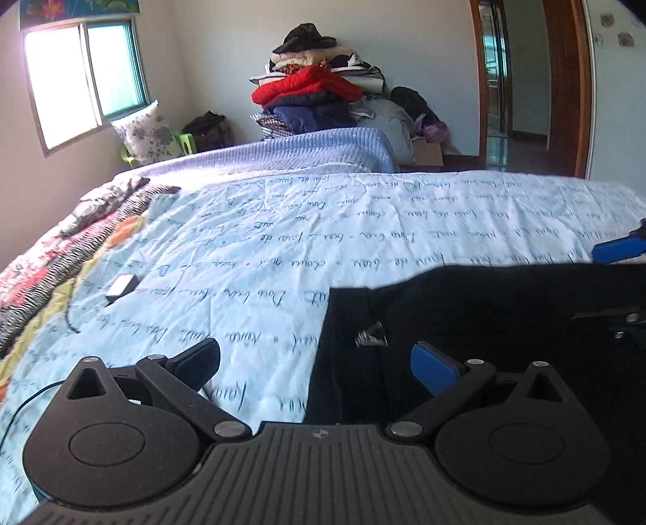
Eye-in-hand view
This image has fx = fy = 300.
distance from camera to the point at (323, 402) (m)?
0.230 m.
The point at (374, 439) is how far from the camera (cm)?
5.8 cm.
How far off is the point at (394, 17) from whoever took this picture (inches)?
67.3 in.
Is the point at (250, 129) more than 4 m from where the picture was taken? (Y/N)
N.
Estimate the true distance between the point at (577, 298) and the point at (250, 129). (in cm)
288.4 cm.
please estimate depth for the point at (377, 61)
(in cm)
197.5 cm.
